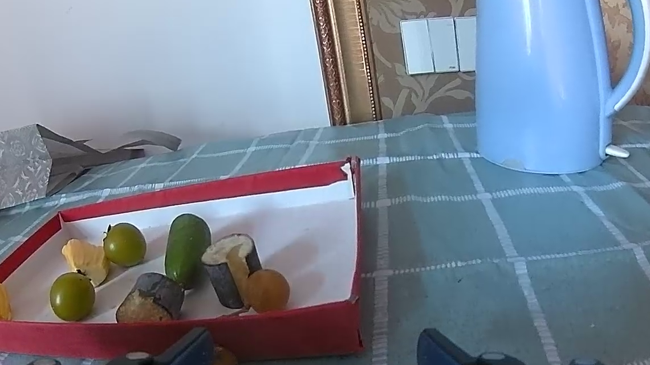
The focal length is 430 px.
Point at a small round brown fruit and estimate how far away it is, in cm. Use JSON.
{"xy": [265, 288], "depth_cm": 23.9}
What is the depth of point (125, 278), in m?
0.315
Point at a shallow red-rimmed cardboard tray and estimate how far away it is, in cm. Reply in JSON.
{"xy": [300, 214], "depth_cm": 35.6}
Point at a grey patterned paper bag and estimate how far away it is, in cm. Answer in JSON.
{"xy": [19, 165], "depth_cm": 55.5}
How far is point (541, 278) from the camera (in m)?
0.234
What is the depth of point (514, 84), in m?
0.360
